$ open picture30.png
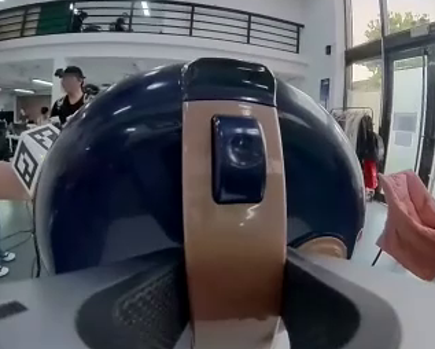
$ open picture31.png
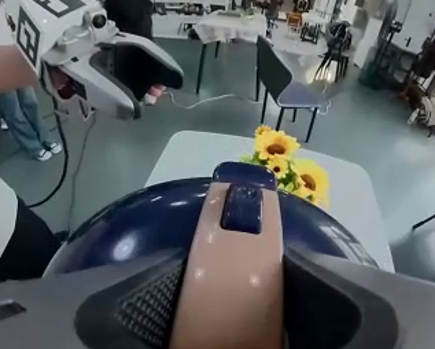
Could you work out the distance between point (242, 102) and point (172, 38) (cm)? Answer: 274.7cm
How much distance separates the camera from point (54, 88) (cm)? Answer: 20.5cm
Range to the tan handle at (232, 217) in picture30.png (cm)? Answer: 8.0cm
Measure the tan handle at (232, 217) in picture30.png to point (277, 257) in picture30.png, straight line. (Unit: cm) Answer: 2.5cm
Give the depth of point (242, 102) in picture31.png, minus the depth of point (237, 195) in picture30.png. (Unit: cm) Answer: 209.0cm
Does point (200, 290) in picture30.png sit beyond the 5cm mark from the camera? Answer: yes
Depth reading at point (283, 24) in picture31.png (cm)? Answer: 487.3cm
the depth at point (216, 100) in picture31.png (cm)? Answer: 216.6cm
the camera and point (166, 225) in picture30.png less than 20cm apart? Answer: yes
